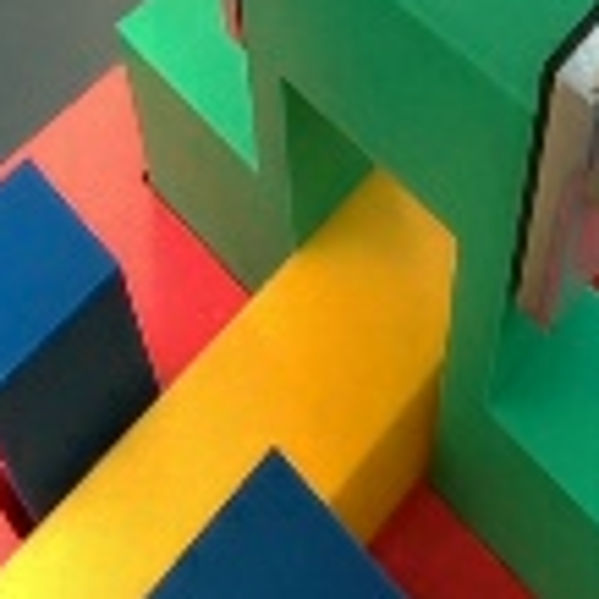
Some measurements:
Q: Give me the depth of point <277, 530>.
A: 12.4 cm
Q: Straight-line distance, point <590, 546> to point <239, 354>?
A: 7.3 cm
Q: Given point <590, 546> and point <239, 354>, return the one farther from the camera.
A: point <239, 354>
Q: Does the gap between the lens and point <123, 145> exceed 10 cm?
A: yes
